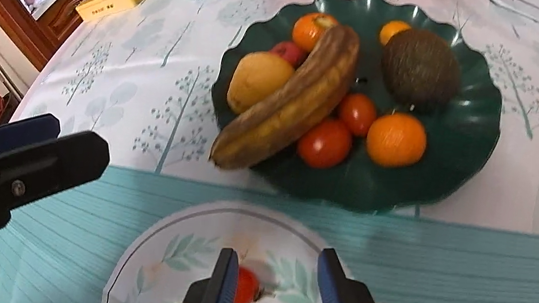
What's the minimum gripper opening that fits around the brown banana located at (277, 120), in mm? 32 millimetres
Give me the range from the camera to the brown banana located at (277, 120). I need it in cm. 16.7 centimetres
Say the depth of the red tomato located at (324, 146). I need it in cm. 18.5 centimetres
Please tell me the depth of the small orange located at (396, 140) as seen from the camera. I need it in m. 0.166 metres
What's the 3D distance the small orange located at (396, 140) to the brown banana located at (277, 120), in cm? 7.3 centimetres
